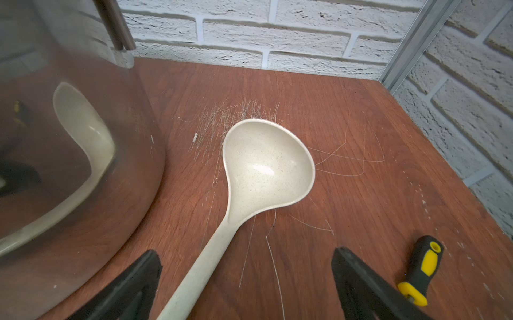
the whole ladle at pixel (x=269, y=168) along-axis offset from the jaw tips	4.6 inches
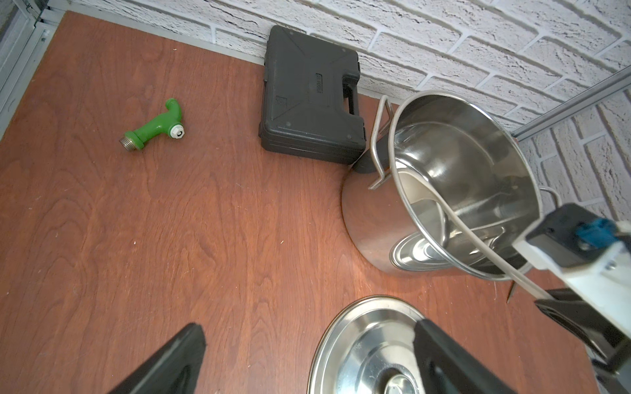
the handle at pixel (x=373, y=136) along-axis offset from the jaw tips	8.0 inches
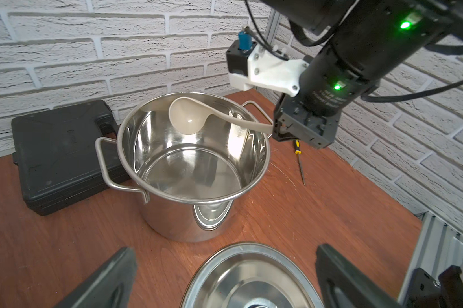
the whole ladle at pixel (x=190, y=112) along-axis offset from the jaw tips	13.9 inches
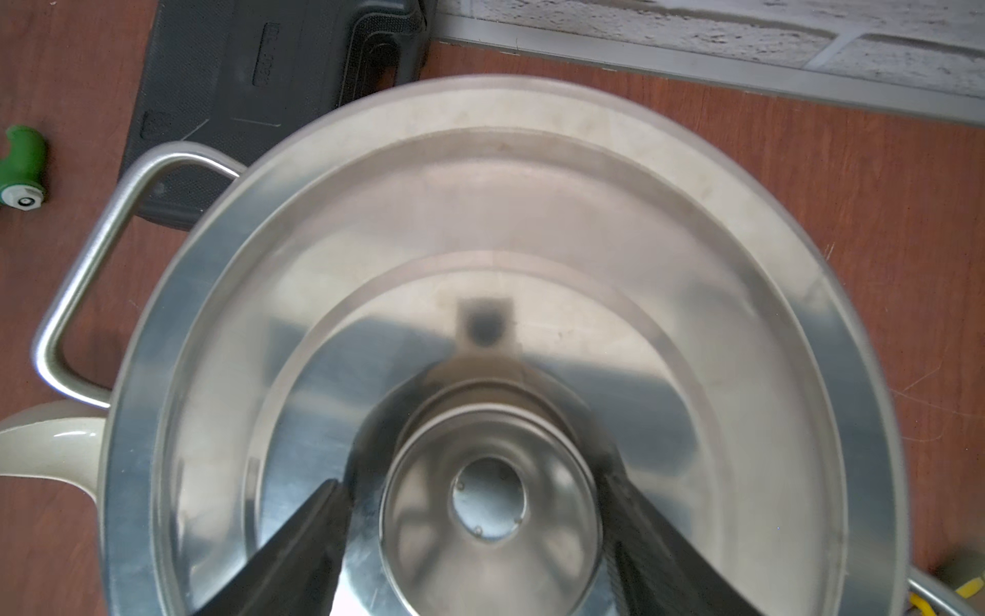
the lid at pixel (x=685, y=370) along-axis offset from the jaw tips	0.9 inches
